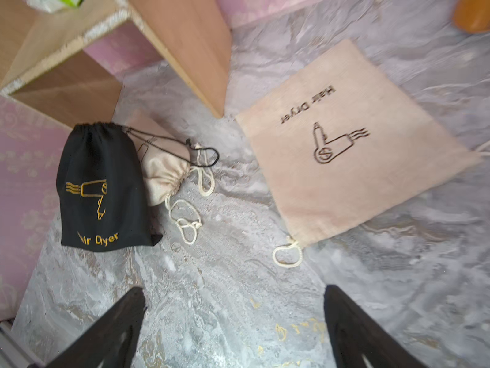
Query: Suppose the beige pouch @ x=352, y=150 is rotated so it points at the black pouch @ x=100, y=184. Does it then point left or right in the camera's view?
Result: Left.
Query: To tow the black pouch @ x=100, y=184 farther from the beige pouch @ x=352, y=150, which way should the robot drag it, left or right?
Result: Left.
